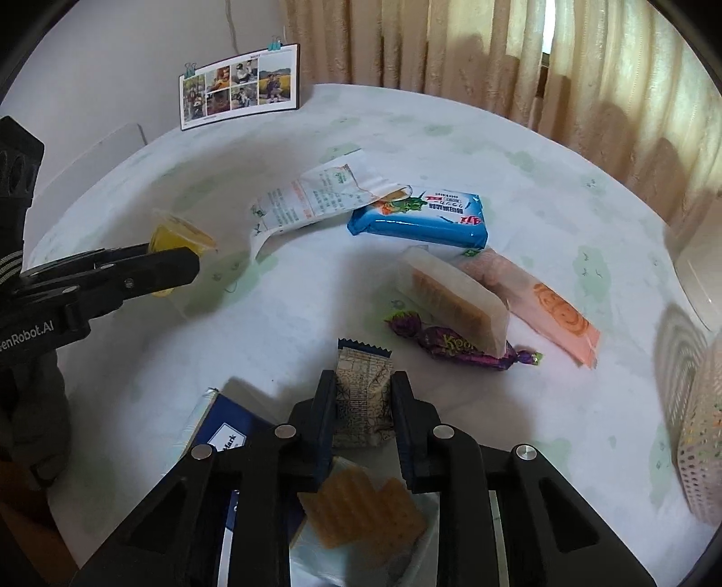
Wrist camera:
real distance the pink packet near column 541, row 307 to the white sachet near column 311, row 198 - 16.2 cm
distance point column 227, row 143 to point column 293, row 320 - 34.9 cm
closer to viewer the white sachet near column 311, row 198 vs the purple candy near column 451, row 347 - the purple candy
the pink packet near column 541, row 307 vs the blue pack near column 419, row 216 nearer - the pink packet
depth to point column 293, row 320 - 15.0 cm
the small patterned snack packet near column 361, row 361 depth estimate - 12.2 cm
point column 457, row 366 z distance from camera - 13.3 cm
